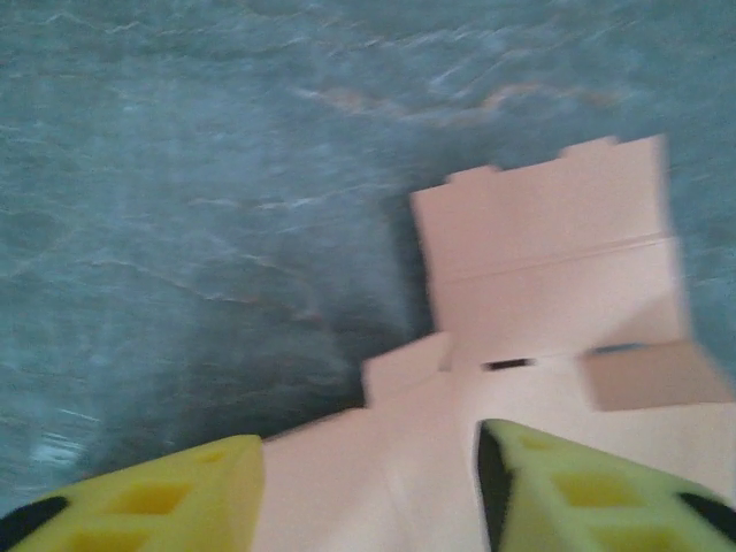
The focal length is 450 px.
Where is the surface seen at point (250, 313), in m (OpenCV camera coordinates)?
(-0.053, 0.017, 0.212)

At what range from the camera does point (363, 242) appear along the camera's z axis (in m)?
0.22

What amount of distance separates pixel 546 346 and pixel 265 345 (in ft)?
0.42

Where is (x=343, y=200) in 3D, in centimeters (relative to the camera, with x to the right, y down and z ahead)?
(-0.9, -3.6, 21.6)

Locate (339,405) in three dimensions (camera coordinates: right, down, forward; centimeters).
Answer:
(-1.1, 6.5, 22.7)

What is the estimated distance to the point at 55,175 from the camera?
18.7cm

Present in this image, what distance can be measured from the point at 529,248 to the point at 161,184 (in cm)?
16.2

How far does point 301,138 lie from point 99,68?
0.09m

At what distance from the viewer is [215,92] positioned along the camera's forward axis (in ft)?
0.65

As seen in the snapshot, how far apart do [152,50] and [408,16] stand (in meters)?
0.12

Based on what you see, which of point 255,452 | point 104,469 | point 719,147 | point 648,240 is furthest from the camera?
point 719,147

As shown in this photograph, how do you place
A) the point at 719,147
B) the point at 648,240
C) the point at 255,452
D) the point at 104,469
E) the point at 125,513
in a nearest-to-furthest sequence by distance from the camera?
the point at 125,513, the point at 255,452, the point at 648,240, the point at 104,469, the point at 719,147

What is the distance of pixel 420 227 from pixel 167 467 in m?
0.17

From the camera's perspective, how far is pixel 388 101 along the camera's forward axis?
215 millimetres

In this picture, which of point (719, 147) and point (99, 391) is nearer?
point (99, 391)

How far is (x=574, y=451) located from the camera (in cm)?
7.1

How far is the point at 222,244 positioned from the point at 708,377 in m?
0.20

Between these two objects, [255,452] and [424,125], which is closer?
[255,452]

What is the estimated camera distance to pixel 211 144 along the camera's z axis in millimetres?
200

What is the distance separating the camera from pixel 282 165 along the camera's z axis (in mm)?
207

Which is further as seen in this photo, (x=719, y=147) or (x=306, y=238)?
(x=719, y=147)

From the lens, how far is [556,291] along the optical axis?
0.20 m

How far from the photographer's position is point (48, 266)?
0.625ft
